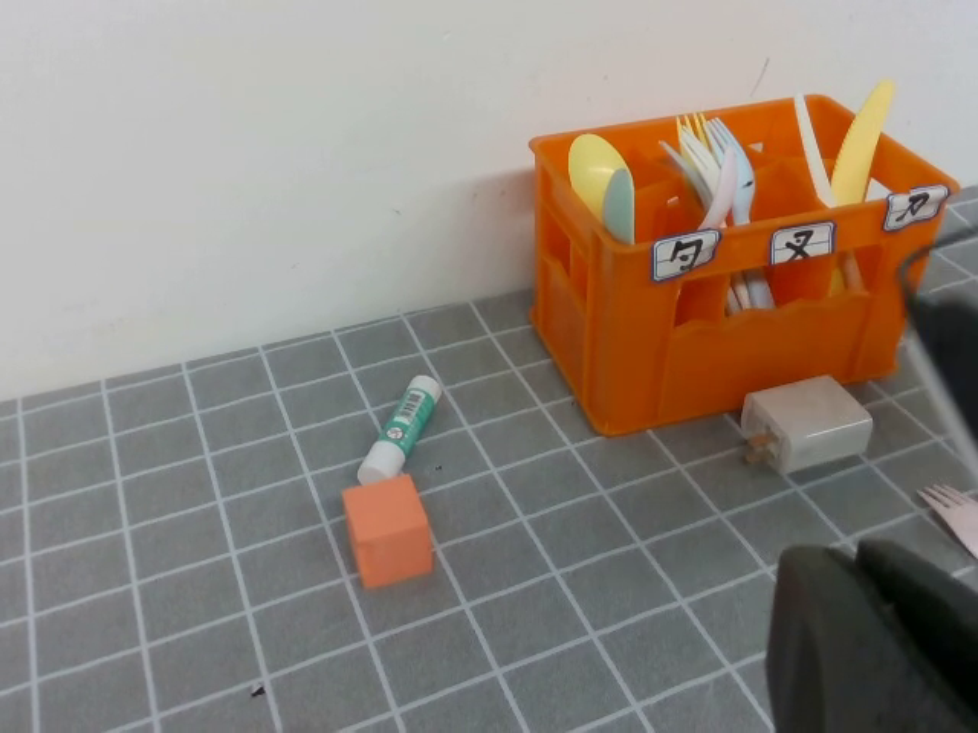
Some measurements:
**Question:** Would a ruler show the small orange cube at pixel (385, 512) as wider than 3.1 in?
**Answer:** no

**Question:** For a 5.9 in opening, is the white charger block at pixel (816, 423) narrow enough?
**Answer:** yes

